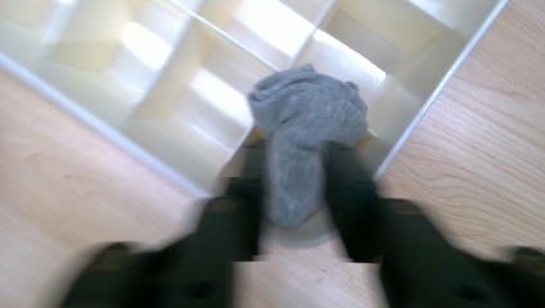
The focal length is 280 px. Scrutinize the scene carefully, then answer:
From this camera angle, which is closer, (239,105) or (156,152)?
(156,152)

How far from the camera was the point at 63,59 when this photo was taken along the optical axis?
0.533 feet

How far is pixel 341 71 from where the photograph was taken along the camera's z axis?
0.19 m

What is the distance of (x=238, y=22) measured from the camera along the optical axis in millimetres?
187

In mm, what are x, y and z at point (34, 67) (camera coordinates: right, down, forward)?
(-112, -41, 131)

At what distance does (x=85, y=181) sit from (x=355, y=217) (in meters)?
0.21

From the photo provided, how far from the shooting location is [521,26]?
18.0 centimetres

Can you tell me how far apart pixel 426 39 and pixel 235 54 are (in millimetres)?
116

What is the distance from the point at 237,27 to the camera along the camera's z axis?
7.38 inches

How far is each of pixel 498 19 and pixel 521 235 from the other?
0.480 ft

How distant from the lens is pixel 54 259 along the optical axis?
0.21 meters

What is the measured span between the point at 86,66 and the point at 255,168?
6.42 inches

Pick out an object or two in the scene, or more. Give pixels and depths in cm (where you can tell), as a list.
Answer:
- grey sock [302,140]
- cream divided box [160,82]: 15.4 cm

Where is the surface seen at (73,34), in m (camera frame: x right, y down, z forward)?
(-0.113, -0.068, 0.158)

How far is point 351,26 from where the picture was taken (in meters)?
0.18

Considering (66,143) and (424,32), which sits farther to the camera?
(66,143)

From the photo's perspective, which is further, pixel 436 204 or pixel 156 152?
pixel 436 204

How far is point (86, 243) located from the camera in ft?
0.69
